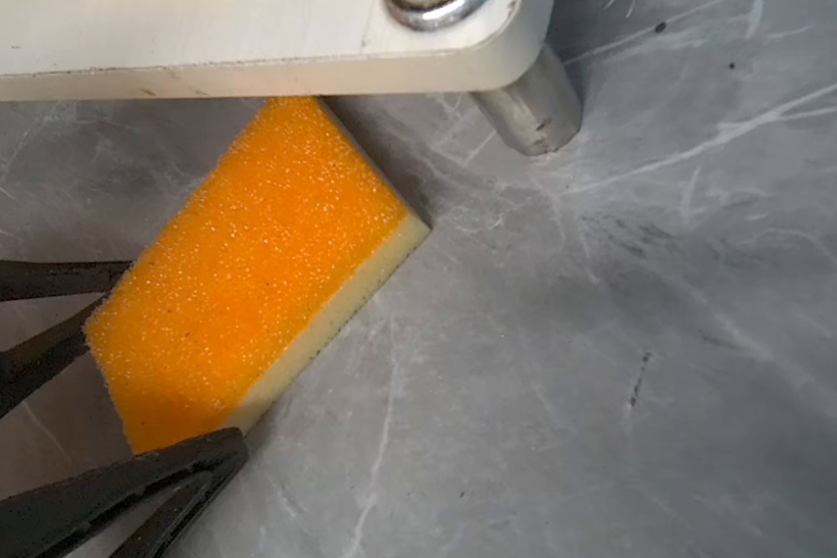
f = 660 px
How long do you think the orange-topped sponge is? Report lengths in mm. About 114 mm
Which is nearer to us in this shot, the orange-topped sponge or the metal leg at <535, 111>? The metal leg
Between the metal leg at <535, 111> and the orange-topped sponge at <293, 229>, how far is it? Report lengths in mm. About 81 mm
